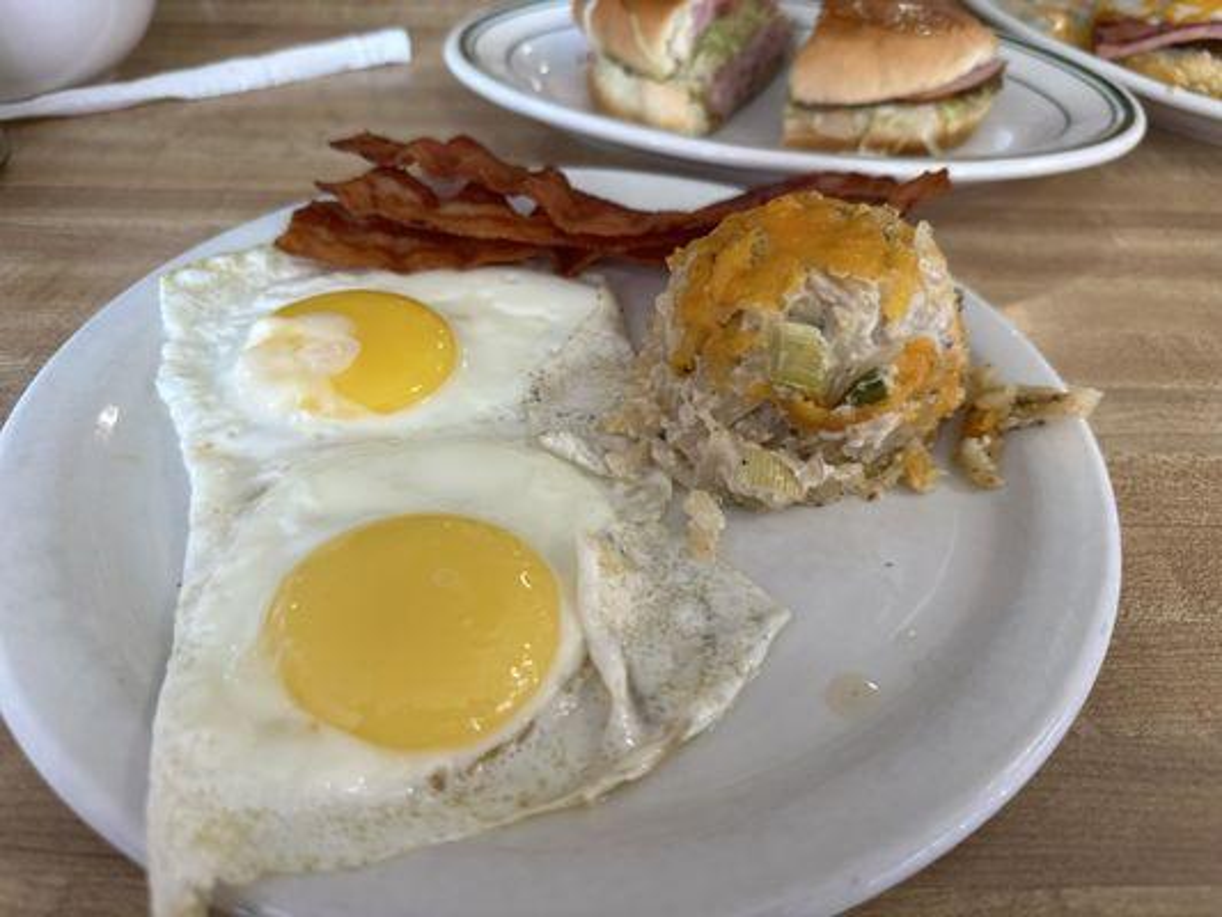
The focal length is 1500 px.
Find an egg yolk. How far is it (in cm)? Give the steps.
Pixel: (416, 629)
Edge pixels: (269, 645), (558, 615)
Size in pixels = √((558 - 269)² + (645 - 615)²) = 291 px
Physical size ≈ 5.0 cm
Depth = focal length × physical size / size in pixels = 1500 × 5.0 / 291 = 25.8 cm
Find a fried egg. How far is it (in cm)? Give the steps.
Pixel: (365, 363)
Edge pixels: (159, 390), (622, 331)
Size in pixels = √((622 - 159)² + (390 - 331)²) = 467 px
Physical size ≈ 9.9 cm
Depth = focal length × physical size / size in pixels = 1500 × 9.9 / 467 = 31.8 cm
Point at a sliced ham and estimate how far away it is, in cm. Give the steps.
Pixel: (964, 81)
Edge pixels: (897, 99), (1005, 65)
Size in pixels = √((1005 - 897)² + (99 - 65)²) = 113 px
Physical size ≈ 3.2 cm
Depth = focal length × physical size / size in pixels = 1500 × 3.2 / 113 = 42.5 cm
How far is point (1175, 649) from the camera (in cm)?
28.5
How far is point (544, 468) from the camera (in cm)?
29.1
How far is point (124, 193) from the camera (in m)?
0.415
